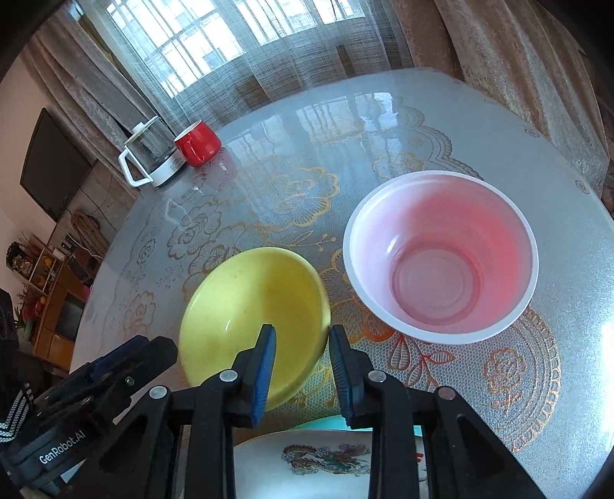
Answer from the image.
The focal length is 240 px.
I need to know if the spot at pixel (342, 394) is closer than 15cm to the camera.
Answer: Yes
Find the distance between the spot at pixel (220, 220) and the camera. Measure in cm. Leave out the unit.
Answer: 30.0
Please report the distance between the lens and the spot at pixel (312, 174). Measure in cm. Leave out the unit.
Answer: 27.6
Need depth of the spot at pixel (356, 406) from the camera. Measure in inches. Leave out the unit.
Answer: 2.7
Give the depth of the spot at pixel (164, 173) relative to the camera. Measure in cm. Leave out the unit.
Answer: 48.9
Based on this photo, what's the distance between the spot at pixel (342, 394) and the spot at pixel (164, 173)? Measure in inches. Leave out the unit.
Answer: 24.4
